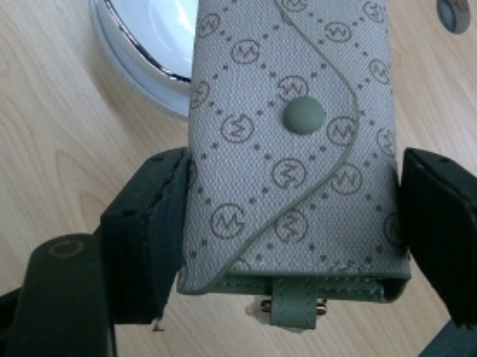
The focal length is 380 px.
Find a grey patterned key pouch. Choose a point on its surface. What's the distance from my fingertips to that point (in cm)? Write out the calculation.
Where the fingertips would meet: at (293, 171), depth ≈ 11.2 cm
Grey patterned key pouch: at (291, 235), depth ≈ 8.5 cm
Ahead = object depth − fingertip depth = 8.5 − 11.2 = -2.7 cm
Right of the fingertips ≈ -0.3 cm
Down from the fingertips ≈ 1.3 cm
Distance = √(ahead² + right² + down²) = √((-2.7)² + (-0.3)² + 1.3²) = 3.0 cm
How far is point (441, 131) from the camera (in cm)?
35.9
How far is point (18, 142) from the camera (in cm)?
21.6
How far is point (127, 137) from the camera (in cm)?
24.1
